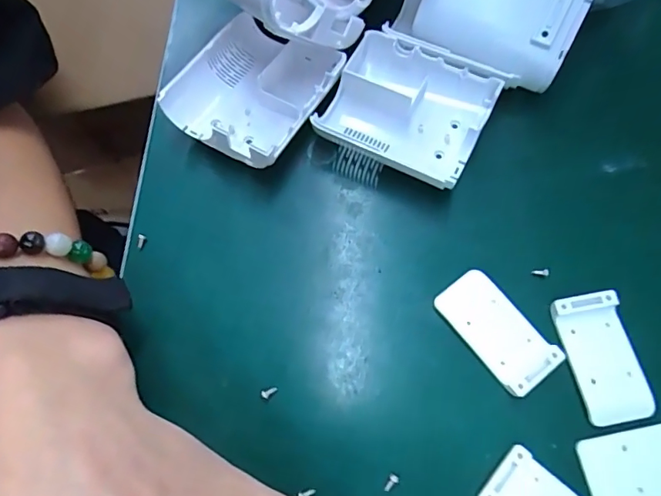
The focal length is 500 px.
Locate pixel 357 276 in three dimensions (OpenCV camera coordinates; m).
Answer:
(0.013, 0.014, 0.240)

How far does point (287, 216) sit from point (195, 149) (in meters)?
0.060

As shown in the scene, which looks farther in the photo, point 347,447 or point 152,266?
point 152,266

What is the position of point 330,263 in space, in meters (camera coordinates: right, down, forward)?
(0.000, 0.008, 0.244)

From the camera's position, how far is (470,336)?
0.225 m

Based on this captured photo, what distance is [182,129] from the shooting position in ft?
0.840

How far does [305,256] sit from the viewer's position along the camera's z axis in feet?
0.816

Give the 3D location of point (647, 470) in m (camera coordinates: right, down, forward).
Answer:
(0.130, 0.091, 0.203)

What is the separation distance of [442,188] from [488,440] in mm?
117

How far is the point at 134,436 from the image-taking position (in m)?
0.170

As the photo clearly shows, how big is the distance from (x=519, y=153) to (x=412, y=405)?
0.142 meters

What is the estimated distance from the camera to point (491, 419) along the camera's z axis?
0.699ft

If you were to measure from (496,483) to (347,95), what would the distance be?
0.203 metres

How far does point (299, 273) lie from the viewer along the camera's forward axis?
0.246 metres

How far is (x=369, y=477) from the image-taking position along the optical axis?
0.208 m

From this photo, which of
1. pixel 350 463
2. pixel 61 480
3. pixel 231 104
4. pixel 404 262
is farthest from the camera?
pixel 231 104

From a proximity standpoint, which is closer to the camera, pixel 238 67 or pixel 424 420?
pixel 424 420

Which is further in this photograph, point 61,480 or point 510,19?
point 510,19

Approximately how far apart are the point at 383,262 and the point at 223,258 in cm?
8.1

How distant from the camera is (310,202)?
25.8 cm

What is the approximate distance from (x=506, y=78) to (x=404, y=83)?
5.3 cm

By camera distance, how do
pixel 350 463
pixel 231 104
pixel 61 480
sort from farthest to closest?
pixel 231 104 > pixel 350 463 > pixel 61 480

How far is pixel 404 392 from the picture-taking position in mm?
220
